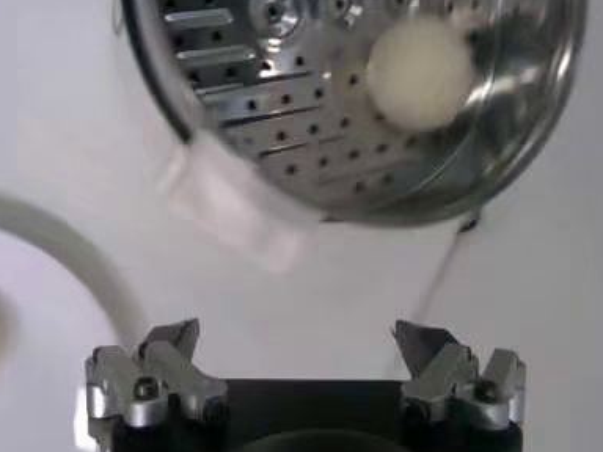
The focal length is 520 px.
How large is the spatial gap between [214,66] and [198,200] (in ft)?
0.320

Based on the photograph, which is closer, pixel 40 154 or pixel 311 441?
pixel 311 441

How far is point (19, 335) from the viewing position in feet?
1.308

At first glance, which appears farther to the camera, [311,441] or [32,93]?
[32,93]

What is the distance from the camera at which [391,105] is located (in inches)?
14.01

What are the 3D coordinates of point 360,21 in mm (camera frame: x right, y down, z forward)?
(40, -143, 361)

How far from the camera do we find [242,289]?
485mm

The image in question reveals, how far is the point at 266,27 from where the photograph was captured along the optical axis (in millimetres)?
332

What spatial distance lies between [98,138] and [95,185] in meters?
0.040

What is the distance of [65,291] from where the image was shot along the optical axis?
1.306 feet

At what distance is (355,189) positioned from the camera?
1.199 ft

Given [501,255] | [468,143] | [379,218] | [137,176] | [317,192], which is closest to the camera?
[379,218]

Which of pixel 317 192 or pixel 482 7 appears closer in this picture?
pixel 317 192

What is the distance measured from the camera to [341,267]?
0.528 m

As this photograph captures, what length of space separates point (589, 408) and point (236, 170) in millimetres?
632

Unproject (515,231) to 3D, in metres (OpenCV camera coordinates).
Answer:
(0.249, 0.006, 0.621)

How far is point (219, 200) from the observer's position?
27.5 centimetres

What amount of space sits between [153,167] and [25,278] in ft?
0.445

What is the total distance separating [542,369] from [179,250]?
1.533ft

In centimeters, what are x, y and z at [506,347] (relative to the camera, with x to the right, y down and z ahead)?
(23.7, 14.1, 62.0)

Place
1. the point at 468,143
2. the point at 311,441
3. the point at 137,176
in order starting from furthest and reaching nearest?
the point at 137,176, the point at 468,143, the point at 311,441

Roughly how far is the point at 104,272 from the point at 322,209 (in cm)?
23.7

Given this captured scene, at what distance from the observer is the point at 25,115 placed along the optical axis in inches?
15.83
